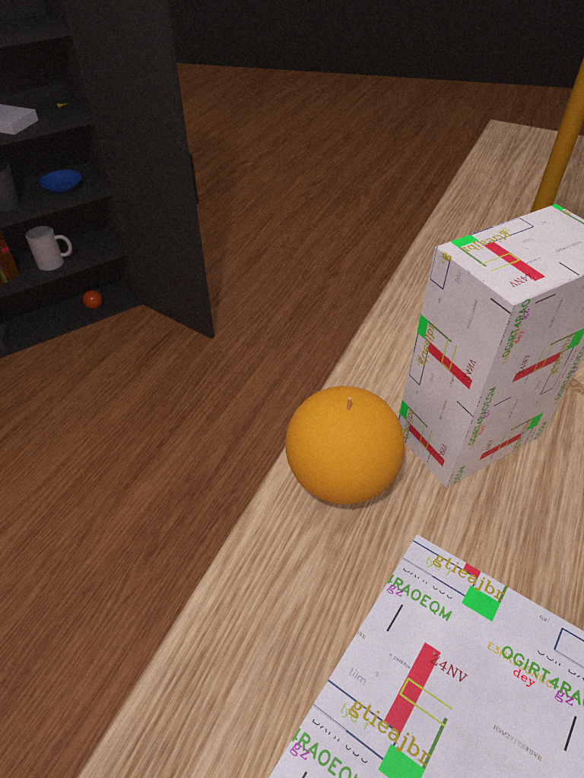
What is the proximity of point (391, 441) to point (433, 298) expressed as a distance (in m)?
0.094

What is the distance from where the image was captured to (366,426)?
35.0 centimetres

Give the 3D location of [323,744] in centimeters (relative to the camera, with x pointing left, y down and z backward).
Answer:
(-1.7, 19.1, -29.6)

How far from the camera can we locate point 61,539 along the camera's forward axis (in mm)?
1207

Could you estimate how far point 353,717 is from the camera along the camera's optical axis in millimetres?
305

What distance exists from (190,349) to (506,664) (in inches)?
54.74

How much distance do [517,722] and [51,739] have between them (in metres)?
0.942

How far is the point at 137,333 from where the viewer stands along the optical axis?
166.7 centimetres

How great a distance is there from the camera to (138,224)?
1506mm

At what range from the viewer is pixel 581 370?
474 mm

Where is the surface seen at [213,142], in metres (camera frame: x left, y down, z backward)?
(0.367, -1.152, -2.583)

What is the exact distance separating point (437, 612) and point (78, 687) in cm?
91.3

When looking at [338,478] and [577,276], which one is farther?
[338,478]

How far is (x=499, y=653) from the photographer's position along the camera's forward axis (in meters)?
0.327

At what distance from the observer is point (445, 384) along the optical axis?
358 mm

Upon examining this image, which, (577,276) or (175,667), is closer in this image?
(577,276)

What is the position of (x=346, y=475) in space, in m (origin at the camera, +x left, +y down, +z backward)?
(-0.034, 0.055, -0.348)

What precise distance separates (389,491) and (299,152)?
7.874 feet

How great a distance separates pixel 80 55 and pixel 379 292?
40.94 inches

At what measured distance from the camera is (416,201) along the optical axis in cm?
220.5
